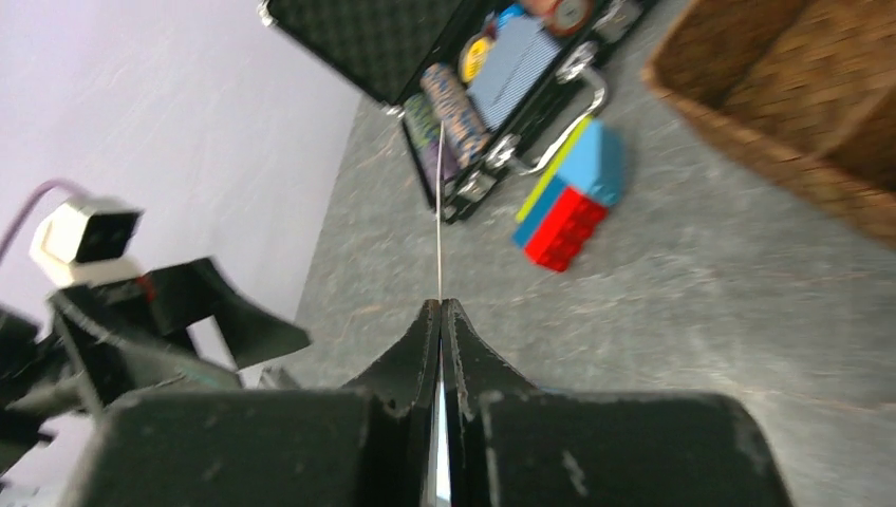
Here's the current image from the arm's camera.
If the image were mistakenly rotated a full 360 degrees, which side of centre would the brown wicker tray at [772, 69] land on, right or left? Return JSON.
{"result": "right"}
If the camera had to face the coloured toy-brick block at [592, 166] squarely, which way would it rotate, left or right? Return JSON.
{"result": "right"}
